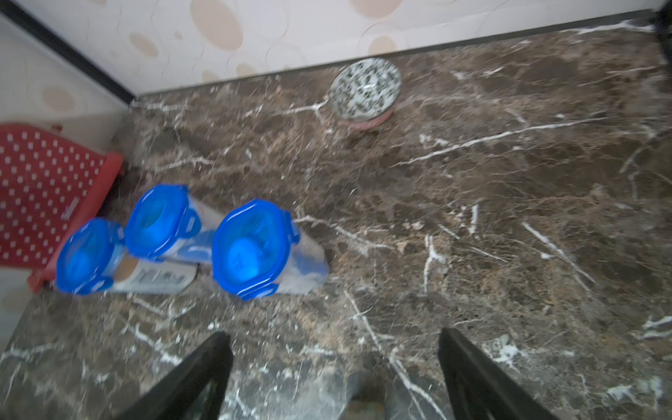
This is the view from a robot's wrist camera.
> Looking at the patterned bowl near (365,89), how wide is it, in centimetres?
roughly 10.7cm
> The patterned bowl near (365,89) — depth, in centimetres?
roughly 41.5cm
